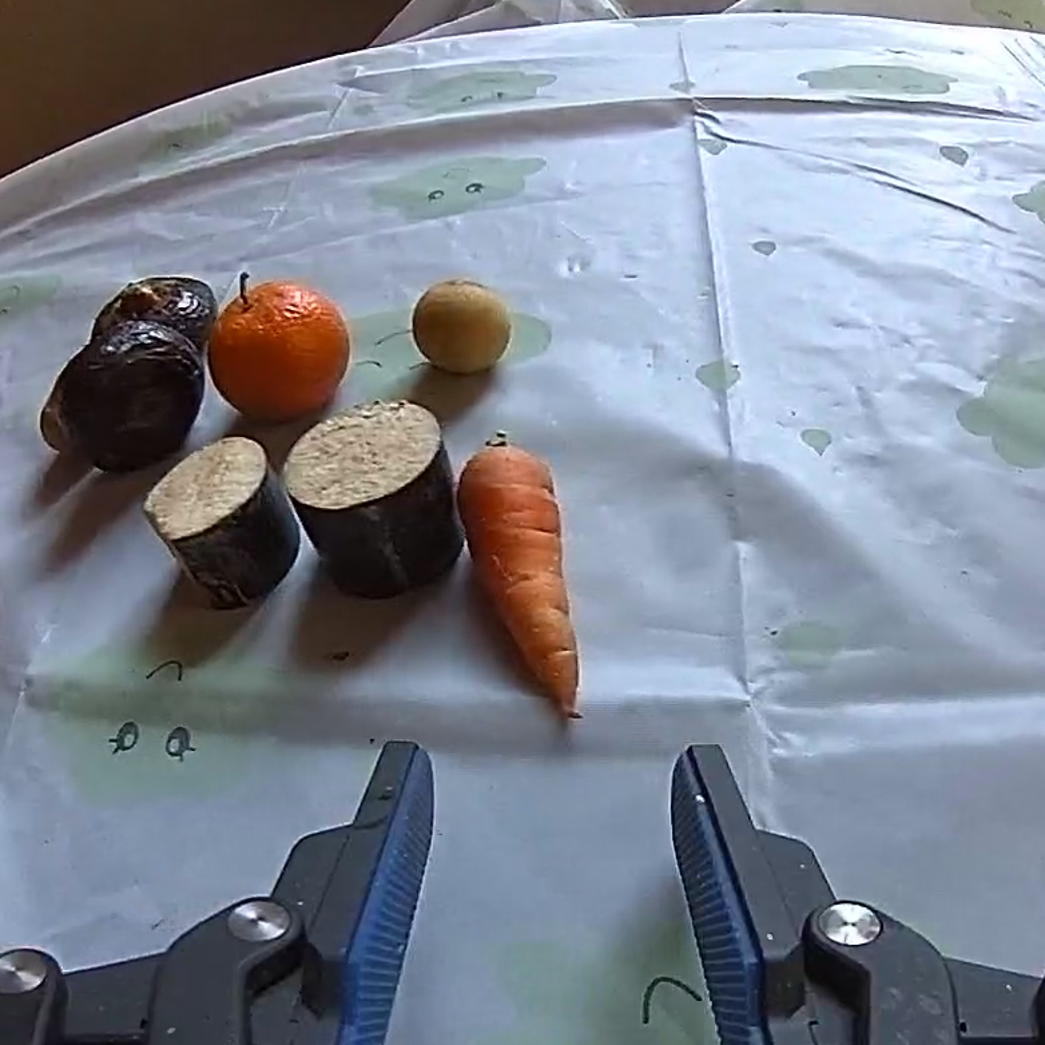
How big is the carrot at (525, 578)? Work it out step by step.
Real span ≈ 5.7 cm
Edge pixels: (493, 439), (558, 714)
Apparent span = √((558 - 493)² + (714 - 439)²) = 283 px
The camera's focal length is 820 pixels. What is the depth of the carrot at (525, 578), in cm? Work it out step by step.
Depth = focal length · real span / apparent span = 820 · 5.7 / 283 = 16.5 cm
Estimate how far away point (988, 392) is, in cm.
18.2
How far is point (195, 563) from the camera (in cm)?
16.8
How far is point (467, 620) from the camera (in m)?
0.17
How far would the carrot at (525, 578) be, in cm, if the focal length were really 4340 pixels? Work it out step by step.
Depth = focal length · real span / apparent span = 4340 · 5.7 / 283 = 87.4 cm
